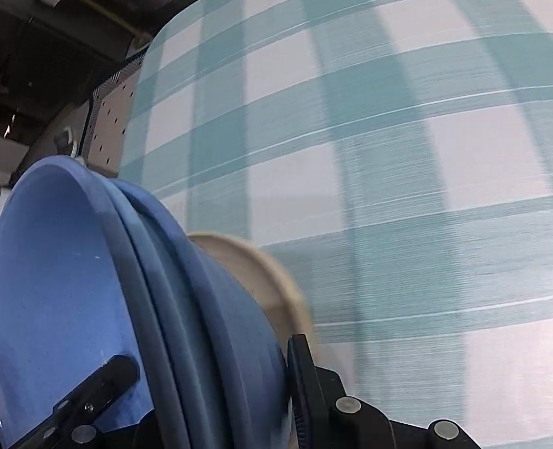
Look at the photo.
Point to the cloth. [456, 165]
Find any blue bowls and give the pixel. [61, 281]
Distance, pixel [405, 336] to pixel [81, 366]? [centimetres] about 20.7 centimeters
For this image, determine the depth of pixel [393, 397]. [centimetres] about 19.2 centimeters
